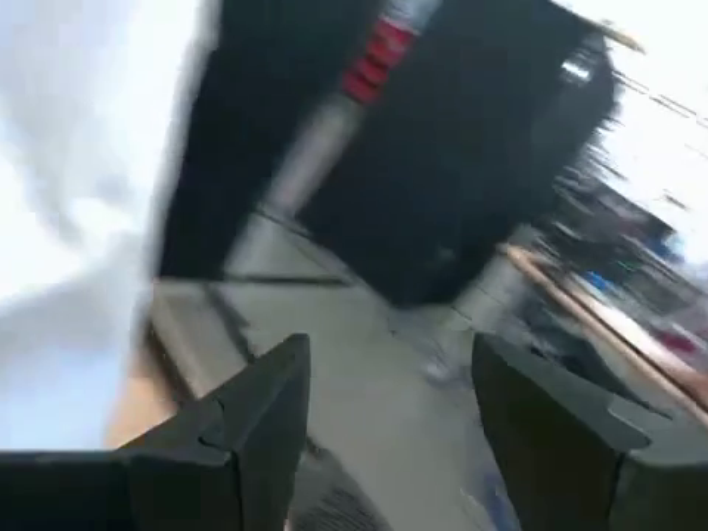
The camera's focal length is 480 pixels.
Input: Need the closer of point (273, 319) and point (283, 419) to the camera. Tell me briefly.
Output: The closer one is point (283, 419).
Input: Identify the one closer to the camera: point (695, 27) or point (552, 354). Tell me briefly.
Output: Pretty sure it's point (552, 354).
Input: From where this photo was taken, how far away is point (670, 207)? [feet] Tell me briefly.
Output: Around 9.6 feet.
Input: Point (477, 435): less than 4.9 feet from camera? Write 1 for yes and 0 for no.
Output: 0
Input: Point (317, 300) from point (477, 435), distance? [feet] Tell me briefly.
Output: About 3.4 feet, straight-line.
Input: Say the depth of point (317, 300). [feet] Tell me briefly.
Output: I'd say 8.2 feet.
